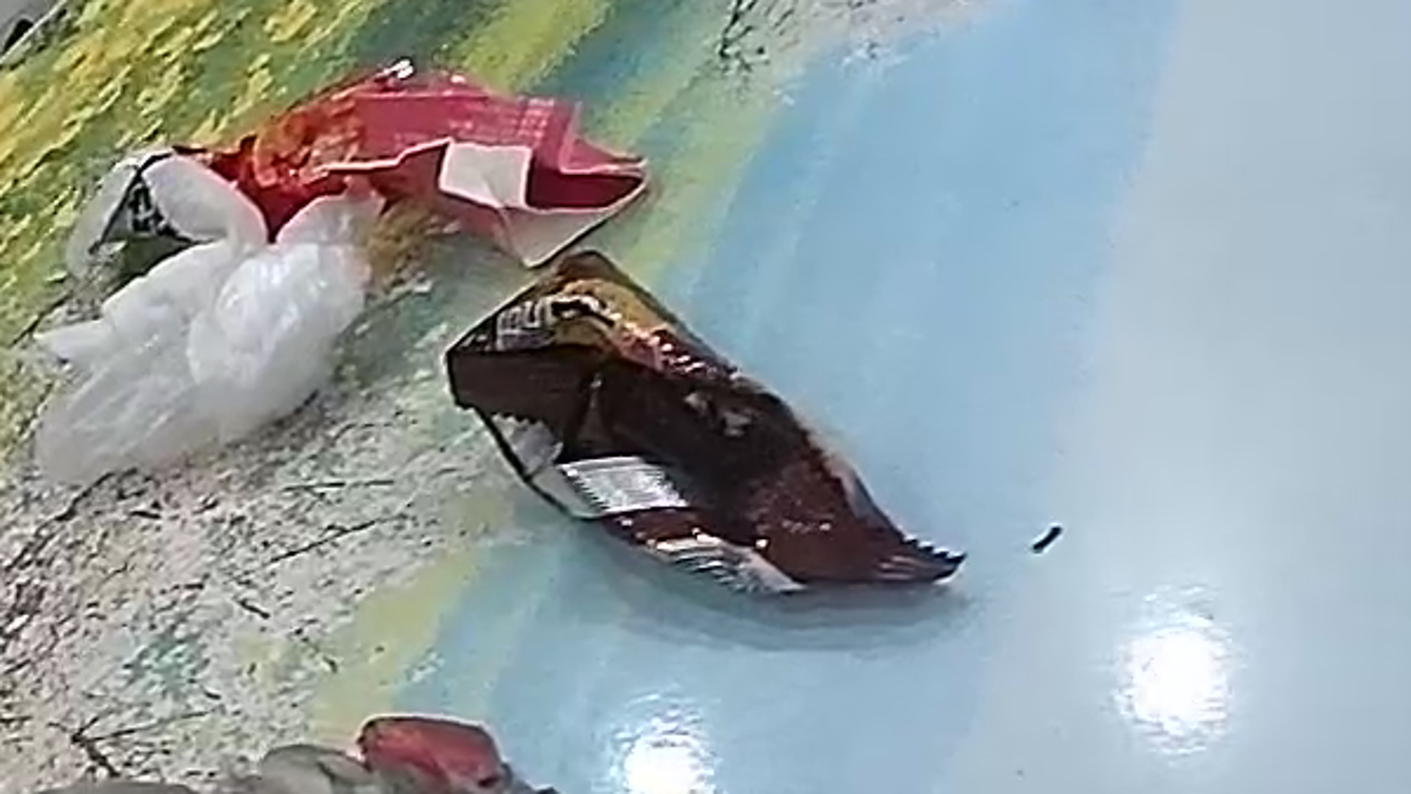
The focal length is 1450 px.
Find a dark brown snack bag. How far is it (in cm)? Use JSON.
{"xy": [681, 472], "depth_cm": 25.1}
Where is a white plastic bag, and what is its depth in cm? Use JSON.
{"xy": [196, 338], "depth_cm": 32.4}
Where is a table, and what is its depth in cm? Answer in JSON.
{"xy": [1223, 184], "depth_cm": 27.5}
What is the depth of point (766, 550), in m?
0.24
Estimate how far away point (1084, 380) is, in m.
0.26
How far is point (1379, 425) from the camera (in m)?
0.22
